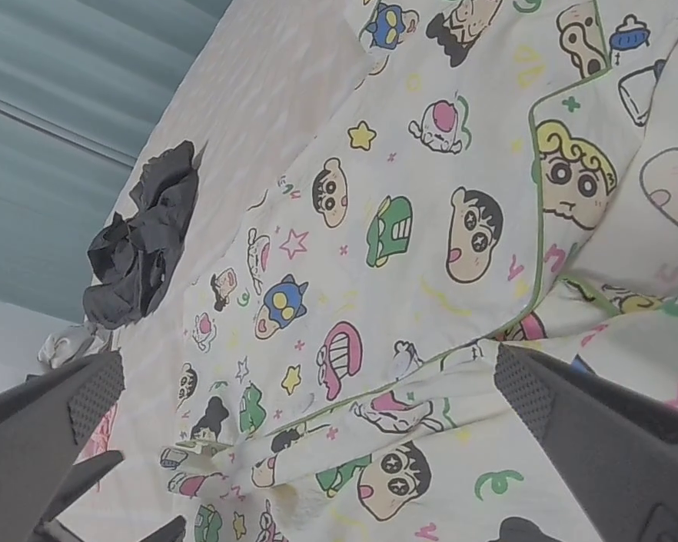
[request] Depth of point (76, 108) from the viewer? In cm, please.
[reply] Approx. 135.5 centimetres
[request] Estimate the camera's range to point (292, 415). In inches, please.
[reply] Approx. 11.3 inches
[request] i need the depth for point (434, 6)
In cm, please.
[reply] Approx. 22.9 centimetres
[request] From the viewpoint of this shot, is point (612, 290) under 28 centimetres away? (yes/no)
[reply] Yes
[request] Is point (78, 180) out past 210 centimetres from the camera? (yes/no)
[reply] No
